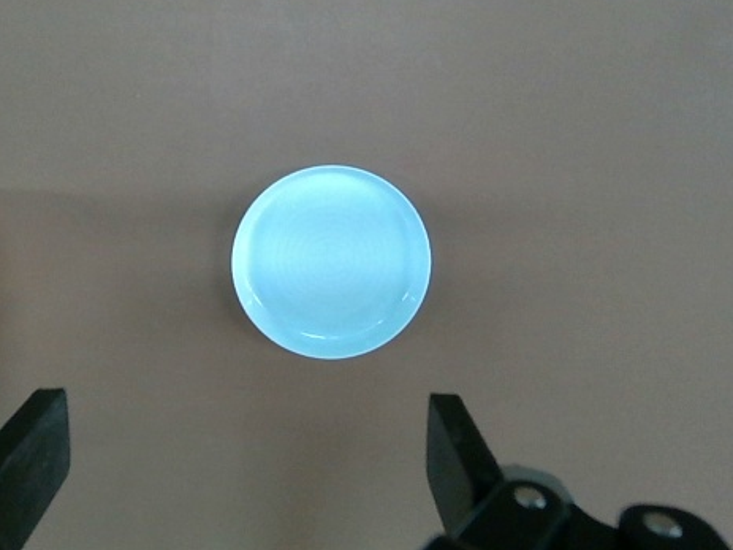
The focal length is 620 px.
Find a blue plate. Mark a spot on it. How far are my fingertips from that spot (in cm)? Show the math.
Where the fingertips would meet: pixel (253, 408), depth ≈ 16.4 cm
Blue plate: pixel (330, 262), depth ≈ 58.5 cm
Forward = object depth - fingertip depth = 58.5 - 16.4 = 42.1 cm
Right of the fingertips ≈ 4.5 cm
Down from the fingertips ≈ 1.4 cm
Total distance = sqrt(forward^2 + right^2 + down^2) = sqrt(42.1^2 + 4.5^2 + 1.4^2) = 42.4 cm
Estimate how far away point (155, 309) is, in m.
0.595
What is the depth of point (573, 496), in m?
0.621
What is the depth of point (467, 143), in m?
0.573
